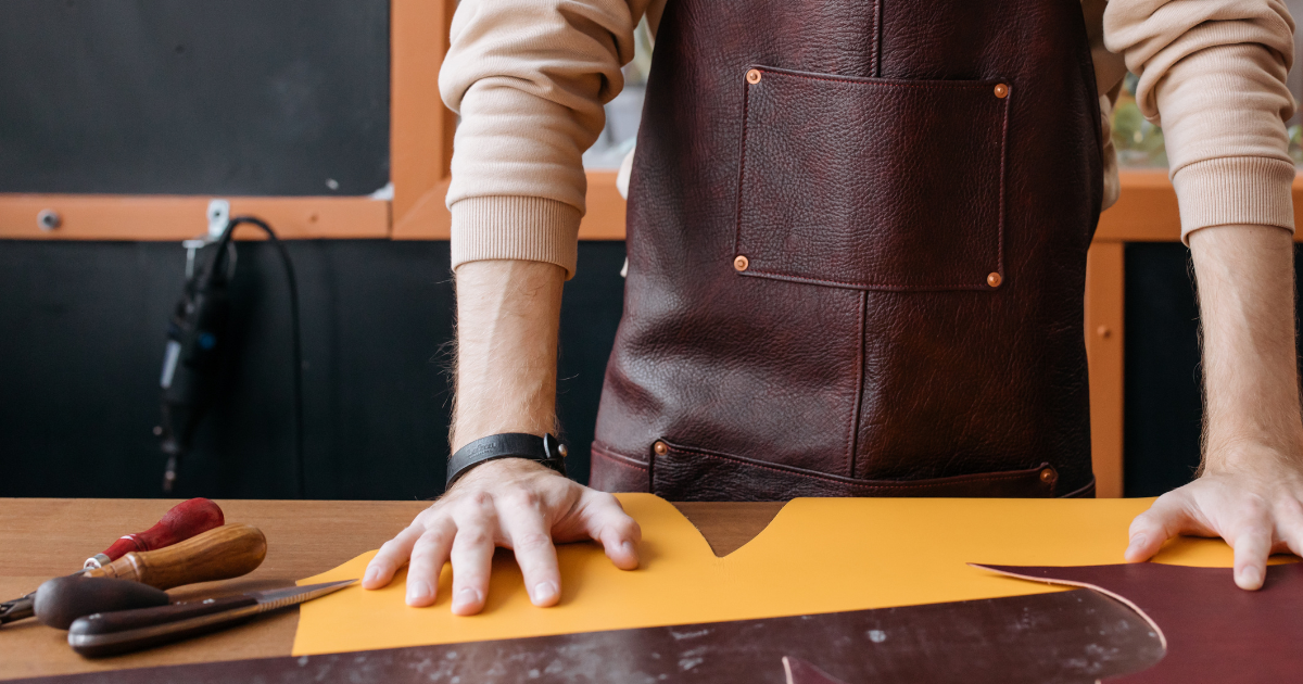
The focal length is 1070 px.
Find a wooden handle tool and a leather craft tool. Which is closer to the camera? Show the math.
Wooden handle tool: at (193, 559), depth ~ 59.9 cm
Leather craft tool: at (180, 619), depth ~ 54.4 cm
Depths: 54.4 < 59.9
Closer to the camera: leather craft tool
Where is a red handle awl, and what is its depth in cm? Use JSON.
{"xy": [165, 530], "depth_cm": 62.1}
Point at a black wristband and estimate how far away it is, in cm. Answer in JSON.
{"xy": [507, 451], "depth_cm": 73.3}
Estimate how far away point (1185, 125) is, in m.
0.869
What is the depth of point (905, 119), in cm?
84.5
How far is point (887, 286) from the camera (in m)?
0.851
